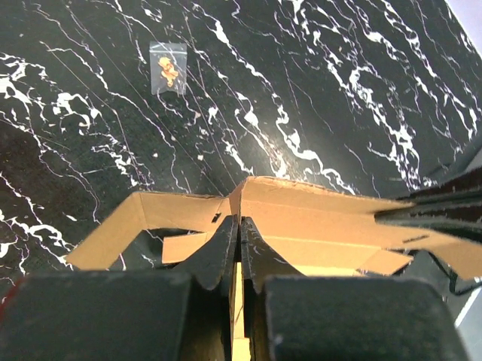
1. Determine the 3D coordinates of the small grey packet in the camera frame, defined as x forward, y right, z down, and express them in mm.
(329, -83, -143)
